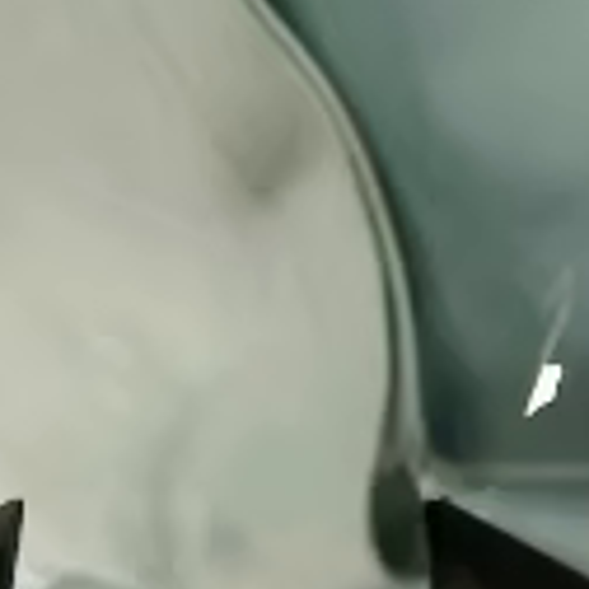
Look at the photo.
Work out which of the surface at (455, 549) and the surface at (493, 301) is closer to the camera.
the surface at (493, 301)
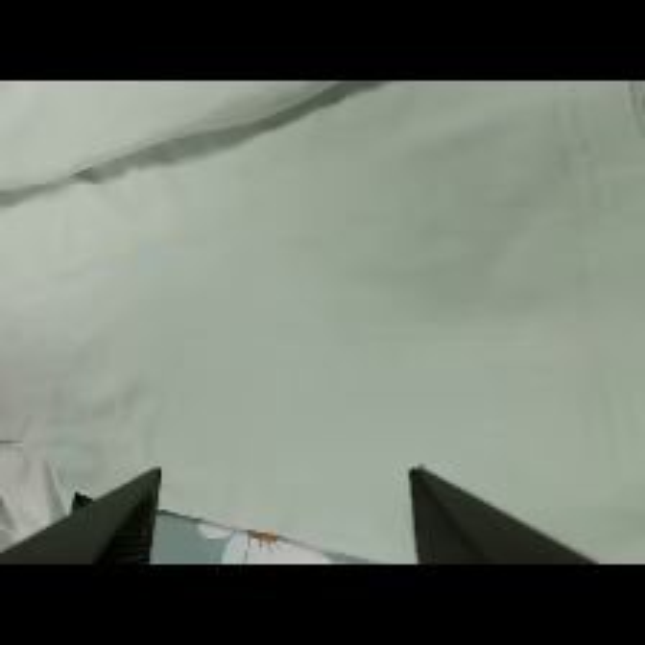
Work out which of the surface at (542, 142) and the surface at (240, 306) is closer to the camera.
the surface at (542, 142)
